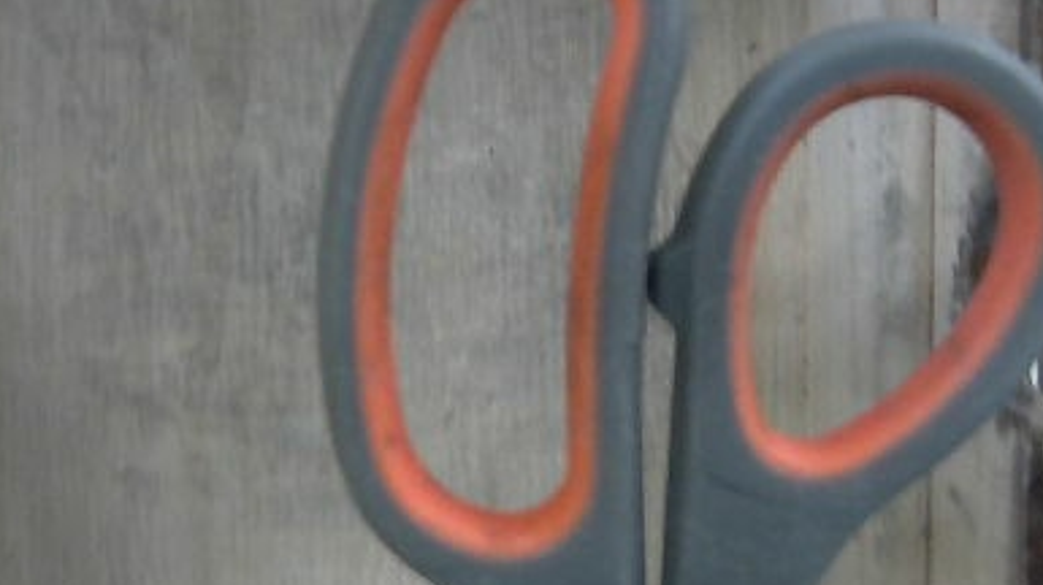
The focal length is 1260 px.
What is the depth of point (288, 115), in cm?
23.7
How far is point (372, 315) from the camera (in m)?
0.145
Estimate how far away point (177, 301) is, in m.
0.239
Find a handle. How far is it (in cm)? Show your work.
Pixel: (548, 575)
Edges: (324, 362), (638, 380)
Size in the image = sqrt((638 - 324)^2 + (380 - 362)^2) = 315 px
Physical size: about 3.6 cm
Distance from the camera = focal length * physical size / size in the image = 1260 * 3.6 / 315 = 14.4 cm
